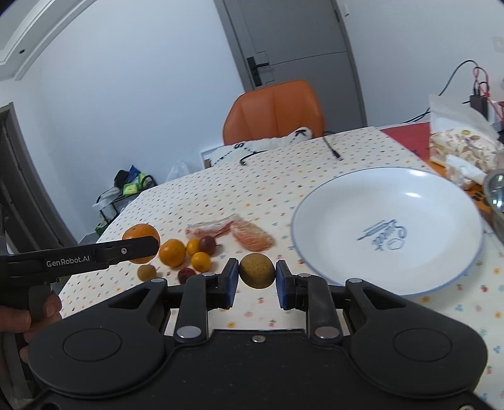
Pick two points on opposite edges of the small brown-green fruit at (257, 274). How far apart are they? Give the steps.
Actual size ≈ 2.1 cm
Edge pixels: (257, 253), (257, 289)
Size in pixels = 289 - 253 = 36 px
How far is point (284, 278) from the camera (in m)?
0.103
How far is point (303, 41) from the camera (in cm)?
139.2
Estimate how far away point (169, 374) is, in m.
0.040
